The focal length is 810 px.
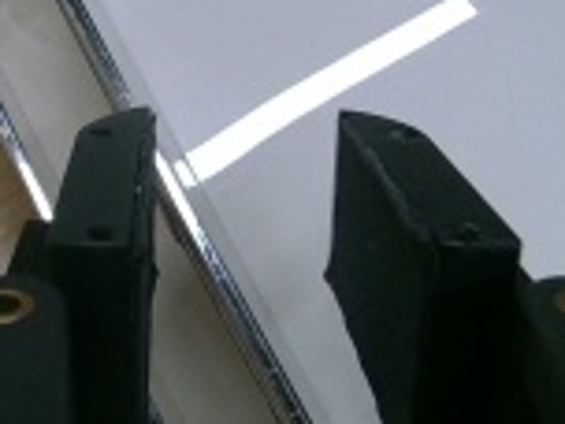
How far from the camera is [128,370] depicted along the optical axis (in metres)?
0.07

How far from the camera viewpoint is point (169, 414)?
0.338 feet

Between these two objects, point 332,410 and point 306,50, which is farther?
point 306,50

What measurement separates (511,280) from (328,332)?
0.05 meters

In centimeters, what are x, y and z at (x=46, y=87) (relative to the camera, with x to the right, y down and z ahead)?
(-3.9, -2.1, 12.9)

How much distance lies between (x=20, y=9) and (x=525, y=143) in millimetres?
96

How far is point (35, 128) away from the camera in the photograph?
12.4 cm

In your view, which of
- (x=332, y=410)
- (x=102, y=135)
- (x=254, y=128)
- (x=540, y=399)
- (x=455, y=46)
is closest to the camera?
(x=540, y=399)

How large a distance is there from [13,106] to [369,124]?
6.1 centimetres

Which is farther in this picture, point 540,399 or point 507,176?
point 507,176

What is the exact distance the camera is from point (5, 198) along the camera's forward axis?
0.413 feet

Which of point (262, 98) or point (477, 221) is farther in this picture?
point (262, 98)

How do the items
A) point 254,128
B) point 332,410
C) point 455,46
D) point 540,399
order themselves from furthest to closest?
point 455,46 → point 254,128 → point 332,410 → point 540,399

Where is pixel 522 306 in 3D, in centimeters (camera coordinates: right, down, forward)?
(2.0, 0.8, 7.3)

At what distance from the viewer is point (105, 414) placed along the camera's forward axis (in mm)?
76

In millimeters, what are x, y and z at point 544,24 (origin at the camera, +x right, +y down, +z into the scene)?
(53, -39, 170)

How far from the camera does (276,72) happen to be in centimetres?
14.8

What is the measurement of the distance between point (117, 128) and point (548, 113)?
0.10 metres

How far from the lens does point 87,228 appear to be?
0.240 ft

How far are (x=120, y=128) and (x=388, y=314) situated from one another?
3.6 cm

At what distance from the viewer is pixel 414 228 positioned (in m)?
0.08

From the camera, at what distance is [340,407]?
11.6 cm
